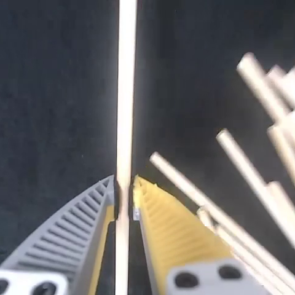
What's the range from the camera to the spot at pixel (282, 150)?
156 mm

Is the spot at pixel (98, 205) farther from the camera than the spot at pixel (35, 215)?
nope

How long would a straight line from the spot at pixel (102, 120) to the spot at pixel (35, 215) be?
66 mm

